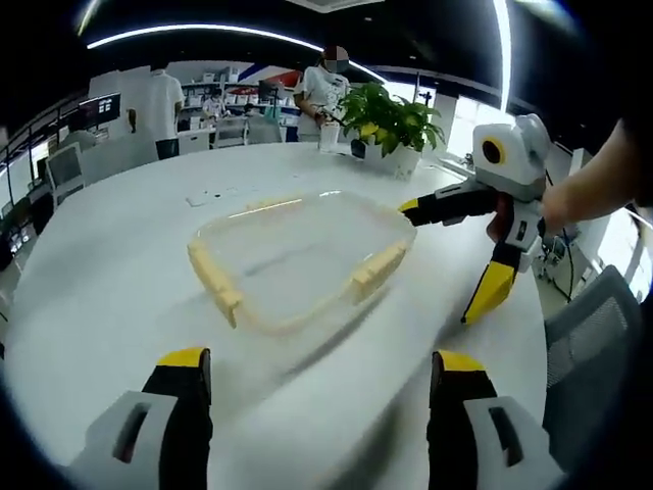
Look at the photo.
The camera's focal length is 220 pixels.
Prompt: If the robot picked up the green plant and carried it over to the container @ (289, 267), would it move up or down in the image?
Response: down

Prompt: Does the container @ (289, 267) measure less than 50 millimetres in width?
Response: No.

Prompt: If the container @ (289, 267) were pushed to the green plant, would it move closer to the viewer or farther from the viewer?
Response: farther

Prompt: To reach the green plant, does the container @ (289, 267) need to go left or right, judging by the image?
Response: right

